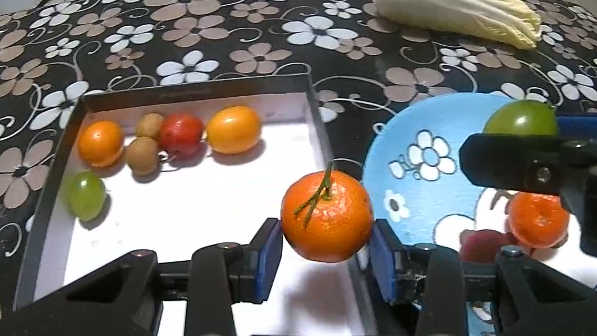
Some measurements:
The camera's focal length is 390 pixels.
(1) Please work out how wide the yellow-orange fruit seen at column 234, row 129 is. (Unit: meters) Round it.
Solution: About 0.04 meters.
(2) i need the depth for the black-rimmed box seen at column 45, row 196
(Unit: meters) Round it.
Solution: Depth: 0.19 meters.
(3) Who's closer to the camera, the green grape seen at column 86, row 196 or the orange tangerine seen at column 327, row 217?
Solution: The orange tangerine, it seems.
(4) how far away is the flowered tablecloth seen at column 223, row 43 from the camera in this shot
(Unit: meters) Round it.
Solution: The camera is 0.38 meters from the flowered tablecloth seen at column 223, row 43.
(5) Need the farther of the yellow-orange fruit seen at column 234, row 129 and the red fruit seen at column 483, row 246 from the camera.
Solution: The yellow-orange fruit.
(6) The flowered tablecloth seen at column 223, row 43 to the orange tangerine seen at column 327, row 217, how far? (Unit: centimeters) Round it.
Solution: About 28 centimeters, straight-line.
